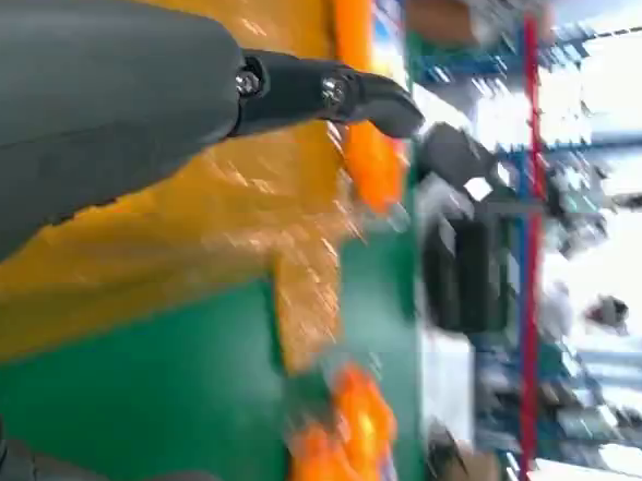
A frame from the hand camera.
What's the camera depth reading for pixel (355, 31) (centimeters)?
Answer:
49.8 cm.
What's the straight distance from pixel (355, 31) over to pixel (356, 32) (centimeters)?
Answer:
Best guess: 0.2 cm.
Pixel (359, 36) vs pixel (470, 272), which is nearer the lens?
Answer:
Pretty sure it's pixel (359, 36).
Less than 50 cm from the camera: is that where pixel (478, 310) is? Write 1 for yes and 0 for no.
Answer:
0
how far away is pixel (474, 278) from the camera in this shot
(Unit: centimeters)
Answer:
97.2 cm from the camera.
distance camera pixel (478, 326)
(Unit: centimeters)
Answer:
Depth: 98.6 cm.
Distance between pixel (478, 326) and pixel (359, 36) please
(Unit: centimeters)
Answer:
About 69.3 cm, straight-line.
